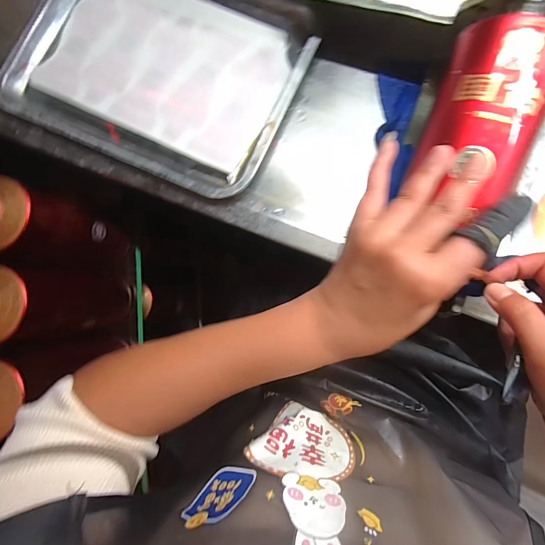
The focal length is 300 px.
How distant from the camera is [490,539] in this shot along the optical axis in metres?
0.157

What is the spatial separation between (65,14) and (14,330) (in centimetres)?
39.9

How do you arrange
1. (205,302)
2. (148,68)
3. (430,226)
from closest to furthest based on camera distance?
1. (430,226)
2. (148,68)
3. (205,302)

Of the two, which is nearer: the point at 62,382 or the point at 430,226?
the point at 430,226

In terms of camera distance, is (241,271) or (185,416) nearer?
(185,416)

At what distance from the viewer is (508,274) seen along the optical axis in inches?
8.55

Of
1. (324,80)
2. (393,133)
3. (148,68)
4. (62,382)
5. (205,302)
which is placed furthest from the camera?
(205,302)

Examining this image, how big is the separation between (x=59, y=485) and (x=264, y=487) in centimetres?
12.2

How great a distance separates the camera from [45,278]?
1.219 ft

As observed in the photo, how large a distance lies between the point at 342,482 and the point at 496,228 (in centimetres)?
19.2

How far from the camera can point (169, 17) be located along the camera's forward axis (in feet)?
1.234

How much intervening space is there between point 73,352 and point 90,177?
0.232 m

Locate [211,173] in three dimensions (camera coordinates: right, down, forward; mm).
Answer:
(-65, -112, 345)

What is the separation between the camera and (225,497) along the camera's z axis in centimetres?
19.4

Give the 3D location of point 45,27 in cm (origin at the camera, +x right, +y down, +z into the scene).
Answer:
(-28.4, -31.4, 40.8)

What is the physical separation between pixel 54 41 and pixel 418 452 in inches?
23.49

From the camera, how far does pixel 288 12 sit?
34.6cm

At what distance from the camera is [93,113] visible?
389mm

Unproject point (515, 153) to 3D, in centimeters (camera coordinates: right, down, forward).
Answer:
(17.2, -8.4, 19.4)

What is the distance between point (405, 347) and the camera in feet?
1.085

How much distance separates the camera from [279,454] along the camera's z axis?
0.741 ft

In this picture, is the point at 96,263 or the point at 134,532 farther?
the point at 96,263

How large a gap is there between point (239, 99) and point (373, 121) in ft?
0.531
